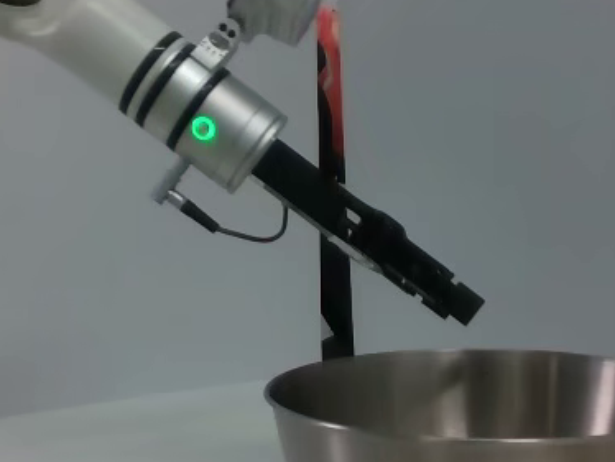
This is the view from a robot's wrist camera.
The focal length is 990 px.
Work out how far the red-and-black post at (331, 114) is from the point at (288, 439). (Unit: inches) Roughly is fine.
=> Approximately 24 inches.
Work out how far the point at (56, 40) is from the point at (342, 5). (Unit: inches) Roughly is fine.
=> Approximately 19 inches.
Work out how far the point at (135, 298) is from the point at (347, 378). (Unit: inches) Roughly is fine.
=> Approximately 15 inches.
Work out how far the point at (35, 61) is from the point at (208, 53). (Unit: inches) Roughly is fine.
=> Approximately 14 inches.
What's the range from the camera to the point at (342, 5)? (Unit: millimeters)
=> 1005 millimeters.
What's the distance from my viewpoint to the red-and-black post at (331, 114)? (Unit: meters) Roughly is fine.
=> I'd say 1.05 meters.
